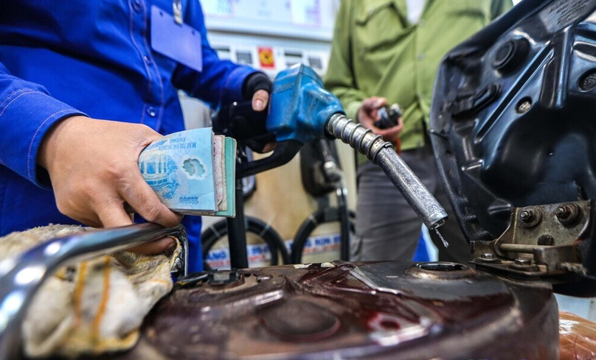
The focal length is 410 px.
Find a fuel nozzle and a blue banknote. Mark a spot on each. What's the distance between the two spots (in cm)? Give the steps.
Fuel nozzle: pixel (332, 122), depth: about 42.6 cm
Blue banknote: pixel (182, 171), depth: about 31.6 cm
Difference in the image plane: about 13.6 cm
Depth difference = 42.6 - 31.6 = 11.0 cm
Total distance = sqrt(difference in the image plane^2 + depth difference^2) = sqrt(13.6^2 + 11.0^2) = 17.5 cm
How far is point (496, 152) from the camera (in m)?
0.396
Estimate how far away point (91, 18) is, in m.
0.404
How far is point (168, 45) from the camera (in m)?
0.496
